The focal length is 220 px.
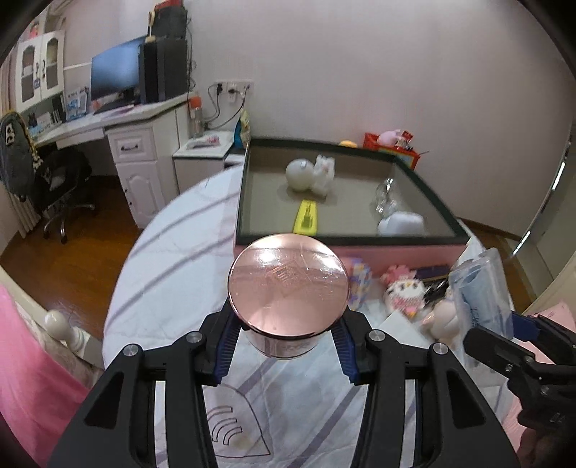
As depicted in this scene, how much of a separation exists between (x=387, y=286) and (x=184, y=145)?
1250 mm

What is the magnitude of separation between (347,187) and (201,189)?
23.2 cm

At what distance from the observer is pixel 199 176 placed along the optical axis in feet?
3.668

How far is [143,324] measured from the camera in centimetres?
15.3

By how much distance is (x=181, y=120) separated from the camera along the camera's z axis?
1.022 metres

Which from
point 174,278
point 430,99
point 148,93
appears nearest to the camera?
point 174,278

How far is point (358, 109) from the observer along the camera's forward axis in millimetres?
1145

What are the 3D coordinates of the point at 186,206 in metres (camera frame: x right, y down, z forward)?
(-0.130, -0.041, 0.277)

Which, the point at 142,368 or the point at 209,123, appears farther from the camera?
the point at 209,123

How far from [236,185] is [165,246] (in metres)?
0.147

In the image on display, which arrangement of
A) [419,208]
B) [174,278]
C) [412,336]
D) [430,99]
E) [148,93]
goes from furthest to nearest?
1. [430,99]
2. [148,93]
3. [419,208]
4. [174,278]
5. [412,336]

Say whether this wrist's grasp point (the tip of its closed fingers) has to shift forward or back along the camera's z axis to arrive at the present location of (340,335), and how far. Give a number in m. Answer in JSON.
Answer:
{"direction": "back", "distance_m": 0.045}

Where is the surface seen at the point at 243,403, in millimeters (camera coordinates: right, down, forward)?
(-28, 117, 123)

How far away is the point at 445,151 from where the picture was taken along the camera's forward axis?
123.0 centimetres

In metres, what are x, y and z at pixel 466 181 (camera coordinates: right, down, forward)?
(1.547, -0.467, 1.356)

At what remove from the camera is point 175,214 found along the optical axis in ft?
0.864

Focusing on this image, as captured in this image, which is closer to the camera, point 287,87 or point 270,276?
point 270,276

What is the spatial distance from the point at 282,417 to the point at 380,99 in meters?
1.497

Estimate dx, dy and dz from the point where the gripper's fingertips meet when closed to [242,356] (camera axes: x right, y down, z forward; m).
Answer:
(-0.031, 0.057, 0.020)

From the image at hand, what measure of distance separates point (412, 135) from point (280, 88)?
919 mm

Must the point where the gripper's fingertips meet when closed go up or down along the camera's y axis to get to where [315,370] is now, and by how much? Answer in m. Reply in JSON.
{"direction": "down", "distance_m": 0.068}

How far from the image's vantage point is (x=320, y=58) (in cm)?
94.9

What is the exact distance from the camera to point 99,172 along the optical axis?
148.3 cm

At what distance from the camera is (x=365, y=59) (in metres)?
0.917

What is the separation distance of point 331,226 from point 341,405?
20.2cm

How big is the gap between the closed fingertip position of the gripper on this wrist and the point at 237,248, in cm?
6.6

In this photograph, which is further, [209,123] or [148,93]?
[209,123]
